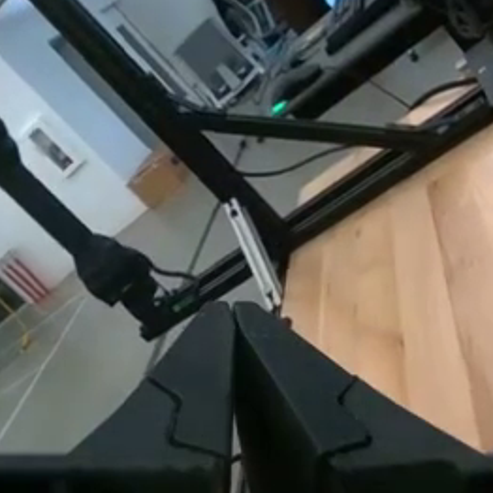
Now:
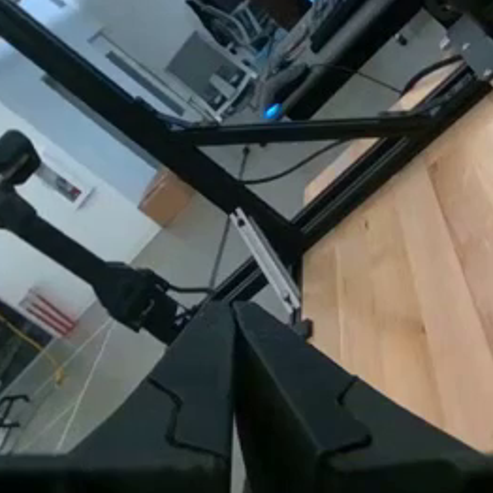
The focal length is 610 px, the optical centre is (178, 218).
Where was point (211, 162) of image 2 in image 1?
[214, 149]
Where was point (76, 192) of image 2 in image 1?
[68, 162]
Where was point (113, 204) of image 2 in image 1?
[103, 178]
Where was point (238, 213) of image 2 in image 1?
[232, 203]
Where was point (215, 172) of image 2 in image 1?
[216, 159]
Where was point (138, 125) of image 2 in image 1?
[145, 101]
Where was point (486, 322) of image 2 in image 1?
[465, 344]
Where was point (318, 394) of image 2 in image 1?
on the gripper
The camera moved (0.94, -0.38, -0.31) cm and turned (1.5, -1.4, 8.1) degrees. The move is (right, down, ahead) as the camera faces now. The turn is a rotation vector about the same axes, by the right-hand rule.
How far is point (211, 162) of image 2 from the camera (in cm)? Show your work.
In image 1: (214, 149)
Lens distortion: small
With the camera's turn undone = (214, 149) rotated by (-1.5, 1.4, -8.1) degrees = (220, 160)
Disparity in x = 220 - 211 = 9 px, too small to triangulate
Estimated depth ~ 76.3 cm
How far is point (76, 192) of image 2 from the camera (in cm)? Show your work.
In image 1: (68, 162)
Lens distortion: small
With the camera's turn undone = (68, 162) rotated by (-1.5, 1.4, -8.1) degrees = (78, 193)
Disparity in x = 78 - 76 = 2 px, too small to triangulate
Estimated depth ~ 465.3 cm
